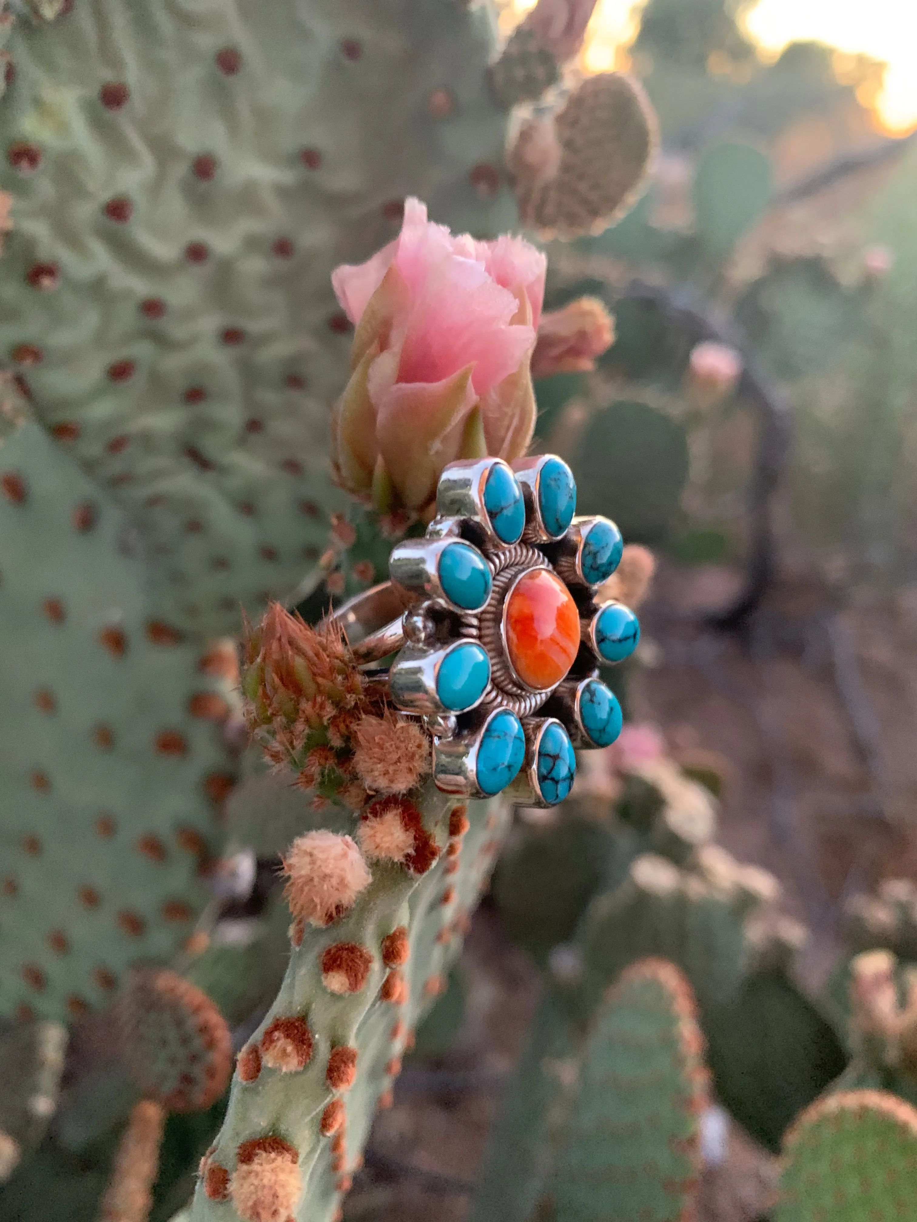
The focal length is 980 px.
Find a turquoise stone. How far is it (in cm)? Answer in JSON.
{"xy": [555, 764], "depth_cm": 9.4}
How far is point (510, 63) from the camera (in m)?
0.120
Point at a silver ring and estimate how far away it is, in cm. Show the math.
Pixel: (500, 628)
Endpoints: (498, 460), (503, 789)
Apparent span = sqrt((503 - 498)^2 + (789 - 460)^2) = 329 px
Actual span ≈ 3.1 cm
Depth = focal length * actual span / apparent span = 980 * 3.1 / 329 = 9.2 cm
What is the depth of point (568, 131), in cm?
13.0
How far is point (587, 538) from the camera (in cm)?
9.9
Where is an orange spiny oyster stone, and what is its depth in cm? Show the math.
Pixel: (541, 628)
Endpoints: (538, 568), (543, 687)
Apparent span = sqrt((543 - 538)^2 + (687 - 568)^2) = 119 px
Actual span ≈ 1.1 cm
Depth = focal length * actual span / apparent span = 980 * 1.1 / 119 = 9.1 cm
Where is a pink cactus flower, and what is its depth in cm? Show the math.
Pixel: (434, 358)
Endpoints: (388, 510), (471, 238)
Apparent span = sqrt((471 - 388)^2 + (510 - 238)^2) = 284 px
Actual span ≈ 2.6 cm
Depth = focal length * actual span / apparent span = 980 * 2.6 / 284 = 9.0 cm
